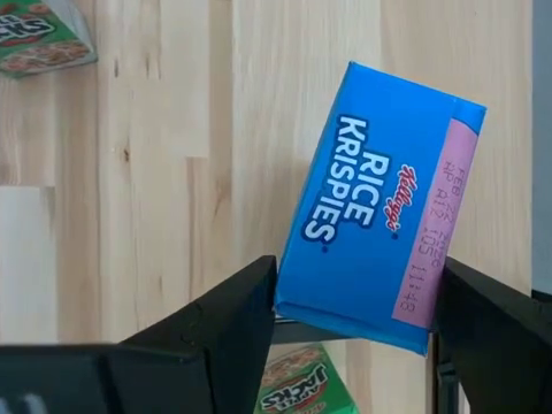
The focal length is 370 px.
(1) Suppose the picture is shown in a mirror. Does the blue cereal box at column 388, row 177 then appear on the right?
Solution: No
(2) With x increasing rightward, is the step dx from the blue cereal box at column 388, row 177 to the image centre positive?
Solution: No
